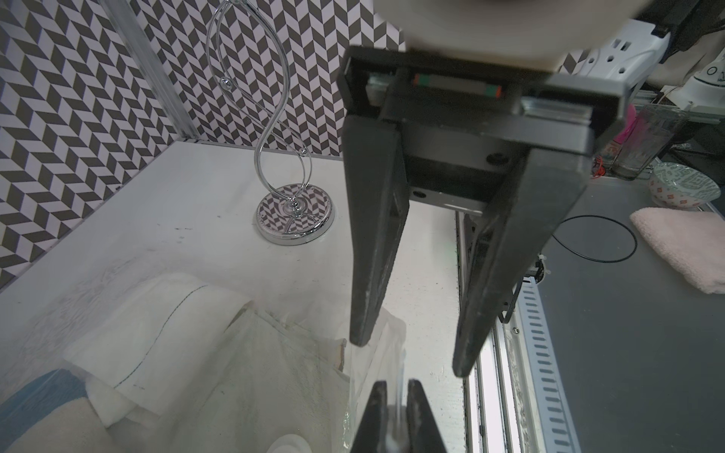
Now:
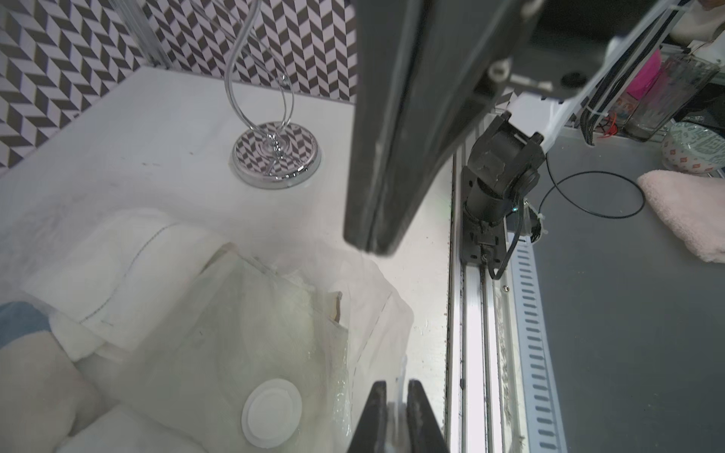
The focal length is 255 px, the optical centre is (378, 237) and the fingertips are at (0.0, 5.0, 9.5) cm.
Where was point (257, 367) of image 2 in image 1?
[271, 423]
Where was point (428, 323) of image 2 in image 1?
[444, 369]
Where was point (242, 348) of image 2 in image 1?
[257, 405]
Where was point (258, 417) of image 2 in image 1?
out of view
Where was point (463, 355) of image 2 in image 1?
[480, 400]
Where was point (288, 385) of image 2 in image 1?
[299, 441]
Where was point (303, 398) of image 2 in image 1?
[313, 451]
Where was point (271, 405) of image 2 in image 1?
out of view
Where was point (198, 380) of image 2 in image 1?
[221, 441]
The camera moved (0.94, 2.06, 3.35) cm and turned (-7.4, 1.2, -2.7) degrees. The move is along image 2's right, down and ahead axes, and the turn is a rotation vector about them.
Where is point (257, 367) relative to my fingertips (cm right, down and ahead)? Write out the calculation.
Same point in image 1: (271, 423)
Lens distortion: small
With the camera's turn undone = (271, 423) rotated by (7.4, -1.2, 2.7) degrees = (266, 373)
Shift in x = 266 − 257 = 9 px, too small to triangulate
Depth ≈ 27.7 cm
Right of the camera ≈ -13.2 cm
Down from the camera ≈ 13.3 cm
From the fingertips = (right, down, depth) − fingertips = (-13.2, 13.3, 27.7) − (0.0, 5.0, 9.5) = (-13.2, 8.3, 18.2) cm
Would closing now pinch that exact spot? no
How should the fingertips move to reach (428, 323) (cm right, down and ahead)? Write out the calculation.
Same point in image 1: (444, 369)
Lens distortion: small, but non-square pixels can throw off triangulation
Depth ≈ 33.0 cm
Right of the camera ≈ 6.5 cm
Down from the camera ≈ 10.4 cm
From the fingertips = (right, down, depth) − fingertips = (6.5, 10.4, 33.0) − (0.0, 5.0, 9.5) = (6.5, 5.4, 23.5) cm
Would closing now pinch that exact spot? no
